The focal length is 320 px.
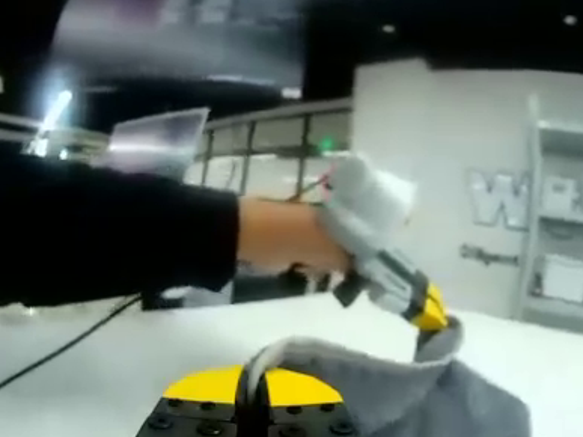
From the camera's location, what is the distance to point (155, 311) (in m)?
0.541

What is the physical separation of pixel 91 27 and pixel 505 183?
3231 mm

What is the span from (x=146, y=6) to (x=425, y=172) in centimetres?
307.1

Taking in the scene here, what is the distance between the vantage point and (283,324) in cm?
60.9

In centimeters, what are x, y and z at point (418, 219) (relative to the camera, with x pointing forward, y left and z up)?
(311.4, -130.4, -0.5)

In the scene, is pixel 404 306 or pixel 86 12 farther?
pixel 86 12

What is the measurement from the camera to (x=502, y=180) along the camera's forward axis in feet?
8.466

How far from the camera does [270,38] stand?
0.553 m

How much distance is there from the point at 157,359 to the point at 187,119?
1.399 feet

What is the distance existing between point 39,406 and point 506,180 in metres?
3.347

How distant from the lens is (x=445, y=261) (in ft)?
9.456

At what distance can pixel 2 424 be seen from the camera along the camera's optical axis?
0.450 feet

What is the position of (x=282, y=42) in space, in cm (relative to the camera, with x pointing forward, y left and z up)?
(55.4, 0.7, 33.8)

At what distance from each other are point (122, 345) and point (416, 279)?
377 millimetres

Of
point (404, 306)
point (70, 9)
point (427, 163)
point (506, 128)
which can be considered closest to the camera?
point (404, 306)

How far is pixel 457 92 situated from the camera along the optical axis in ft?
9.391

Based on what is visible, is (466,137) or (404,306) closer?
(404,306)

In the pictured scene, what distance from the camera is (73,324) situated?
376mm

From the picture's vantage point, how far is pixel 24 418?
6.32 inches

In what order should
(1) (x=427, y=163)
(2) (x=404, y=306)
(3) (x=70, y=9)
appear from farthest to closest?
(1) (x=427, y=163) → (3) (x=70, y=9) → (2) (x=404, y=306)

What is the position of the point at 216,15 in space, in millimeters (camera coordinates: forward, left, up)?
(552, 139, 420)

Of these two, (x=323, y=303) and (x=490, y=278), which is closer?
(x=323, y=303)

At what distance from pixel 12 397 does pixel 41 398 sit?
3.1cm
